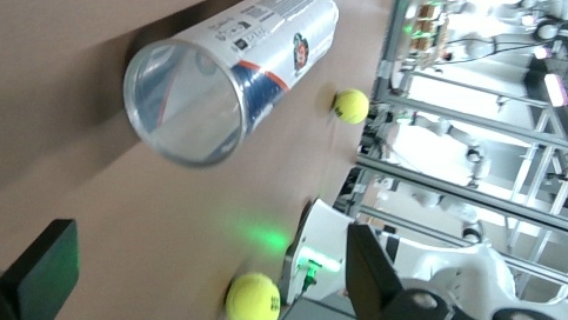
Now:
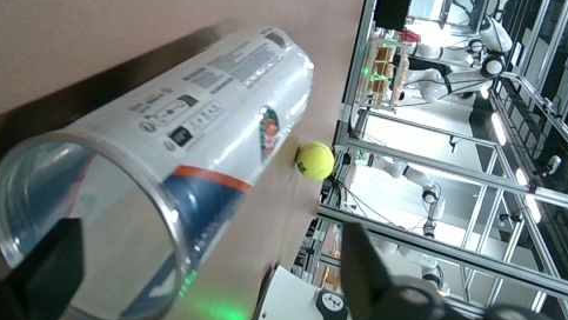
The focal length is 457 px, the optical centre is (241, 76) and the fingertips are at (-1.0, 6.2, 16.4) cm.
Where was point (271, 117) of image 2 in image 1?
[302, 41]
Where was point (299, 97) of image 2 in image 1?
[326, 33]
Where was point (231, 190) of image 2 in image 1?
[273, 83]
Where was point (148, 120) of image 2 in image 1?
[220, 34]
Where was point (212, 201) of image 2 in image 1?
[262, 86]
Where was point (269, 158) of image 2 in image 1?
[302, 71]
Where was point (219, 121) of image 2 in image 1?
[265, 38]
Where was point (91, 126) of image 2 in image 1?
[187, 36]
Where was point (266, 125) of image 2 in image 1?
[298, 46]
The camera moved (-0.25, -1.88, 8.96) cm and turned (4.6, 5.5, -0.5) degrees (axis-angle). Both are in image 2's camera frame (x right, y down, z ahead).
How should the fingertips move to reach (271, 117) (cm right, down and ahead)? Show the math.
Match in image 1: (302, 41)
Lens distortion: small
Corrected for the turn = (302, 41) rotated by (-4.6, -5.5, 0.5) degrees = (258, 78)
Parallax in y = 78 - 117 = -39 px
Pixels from centre = 78 - 76 = 2 px
Depth = (focal length × move down - pixels from centre × move ahead) / parallax = (457 × (-1.88) - 2 × 8.96) / (-39) = (-859.16 - 17.92) / (-39) = -877.08 / (-39) = 22.5 cm
Right of the camera = (x - centre x) × depth / focal length = (271 - 241) × 22.5 / 457 = 1.5 cm
Down from the camera = (y - centre y) × depth / focal length = (117 - 76) × 22.5 / 457 = 2.0 cm
Offset = (right, down, depth) - fingertips = (1.5, 2.0, 22.5) - (-1.0, 6.2, 16.4) = (2.5, -4.2, 6.1) cm
Between the fingers? no
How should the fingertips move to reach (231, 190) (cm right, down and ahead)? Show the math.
Match in image 1: (273, 83)
Lens distortion: small
Corrected for the turn = (273, 83) rotated by (-4.6, -5.5, 0.5) degrees = (229, 120)
Parallax in y = 120 - 190 = -70 px
Pixels from centre = 120 - 76 = 44 px
Depth = (focal length × move down - pixels from centre × move ahead) / parallax = (457 × (-1.88) - 44 × 8.96) / (-70) = (-859.16 - 394.24) / (-70) = -1253.4 / (-70) = 17.9 cm
Right of the camera = (x - centre x) × depth / focal length = (231 - 241) × 17.9 / 457 = -0.4 cm
Down from the camera = (y - centre y) × depth / focal length = (190 - 76) × 17.9 / 457 = 4.5 cm
Offset = (right, down, depth) - fingertips = (-0.4, 4.5, 17.9) - (-1.0, 6.2, 16.4) = (0.6, -1.7, 1.5) cm
Between the fingers? no
